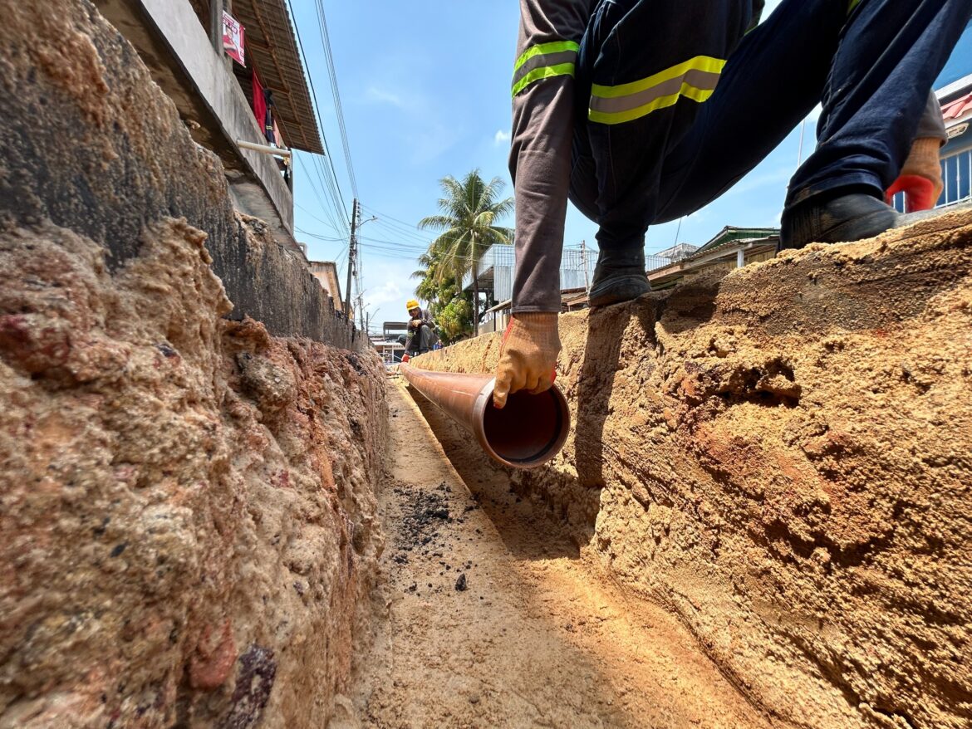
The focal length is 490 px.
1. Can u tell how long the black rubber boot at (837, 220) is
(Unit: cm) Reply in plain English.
At its longest, the black rubber boot at (837, 220) measures roughly 25.5 centimetres.
